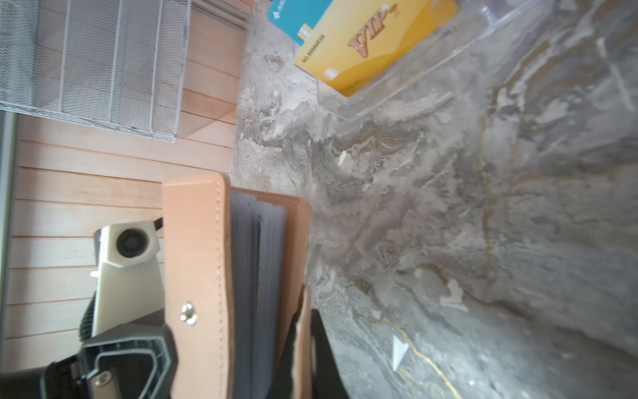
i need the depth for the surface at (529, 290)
8.5 centimeters
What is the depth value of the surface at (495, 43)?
10.2 centimeters
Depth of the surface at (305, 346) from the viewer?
7.2 centimeters
